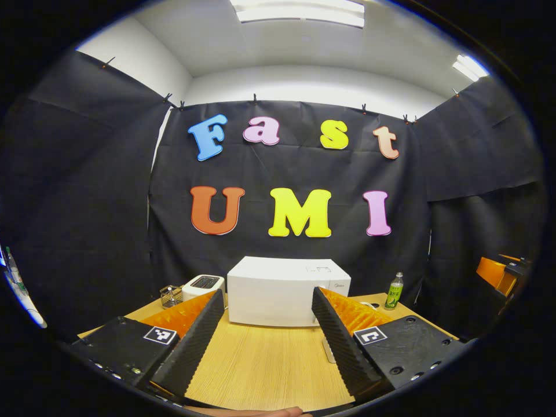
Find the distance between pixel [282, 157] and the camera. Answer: 102.1 centimeters
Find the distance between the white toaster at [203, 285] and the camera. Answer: 55.8 centimeters
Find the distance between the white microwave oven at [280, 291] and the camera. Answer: 51.1 centimeters
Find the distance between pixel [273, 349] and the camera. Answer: 38.8 centimeters
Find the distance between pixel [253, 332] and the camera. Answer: 47.1 centimeters
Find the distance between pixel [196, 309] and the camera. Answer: 10.3 centimeters
